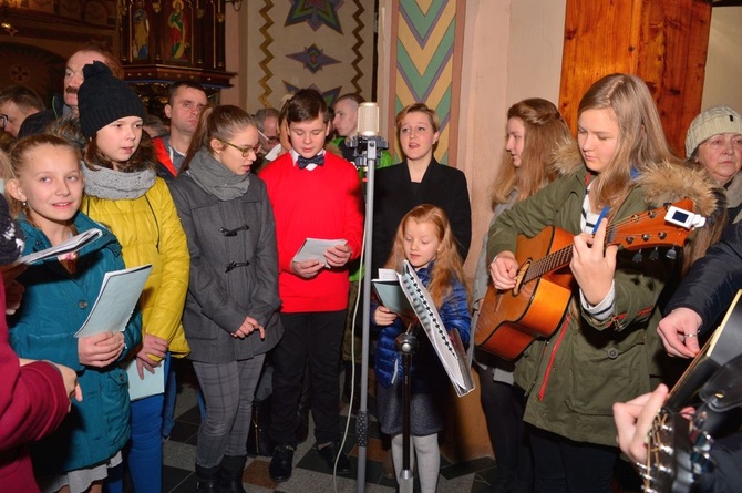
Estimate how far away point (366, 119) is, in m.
1.846
